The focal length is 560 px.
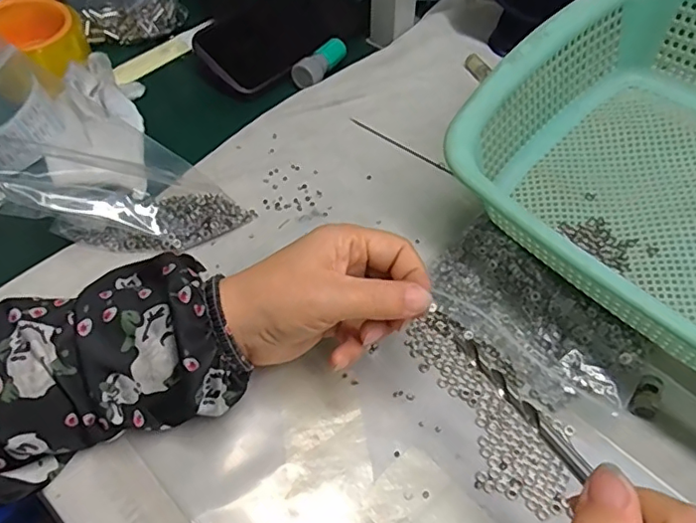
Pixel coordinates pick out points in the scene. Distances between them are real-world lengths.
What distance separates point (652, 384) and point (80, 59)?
0.506m

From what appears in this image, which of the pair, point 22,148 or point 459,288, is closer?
point 459,288

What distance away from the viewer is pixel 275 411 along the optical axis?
316 mm

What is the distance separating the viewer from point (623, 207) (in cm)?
38.0

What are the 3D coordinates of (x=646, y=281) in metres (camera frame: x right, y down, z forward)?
(0.184, 0.013, 0.349)

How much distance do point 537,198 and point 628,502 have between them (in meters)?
0.244

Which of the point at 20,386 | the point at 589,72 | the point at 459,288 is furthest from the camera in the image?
the point at 589,72

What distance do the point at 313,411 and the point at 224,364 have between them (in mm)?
63

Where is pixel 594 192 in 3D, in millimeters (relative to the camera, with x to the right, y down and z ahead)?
(169, -48, 388)

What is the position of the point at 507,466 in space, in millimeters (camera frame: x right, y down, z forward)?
(85, 109, 298)

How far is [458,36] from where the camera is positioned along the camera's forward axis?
545mm

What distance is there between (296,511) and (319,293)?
0.116m

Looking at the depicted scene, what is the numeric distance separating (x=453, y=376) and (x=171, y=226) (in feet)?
0.704

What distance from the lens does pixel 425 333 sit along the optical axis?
0.345 m

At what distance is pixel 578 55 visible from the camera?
387 millimetres

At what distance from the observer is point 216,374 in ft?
0.930

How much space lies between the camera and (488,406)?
1.047 feet

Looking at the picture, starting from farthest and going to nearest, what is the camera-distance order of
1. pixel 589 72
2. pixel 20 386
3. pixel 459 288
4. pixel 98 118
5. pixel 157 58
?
pixel 157 58, pixel 98 118, pixel 589 72, pixel 459 288, pixel 20 386

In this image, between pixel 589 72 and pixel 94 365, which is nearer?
pixel 94 365

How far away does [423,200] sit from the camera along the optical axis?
1.383 feet

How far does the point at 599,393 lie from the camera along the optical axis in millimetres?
315

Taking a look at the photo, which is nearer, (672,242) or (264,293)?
(264,293)

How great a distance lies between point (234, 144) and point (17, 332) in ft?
0.775
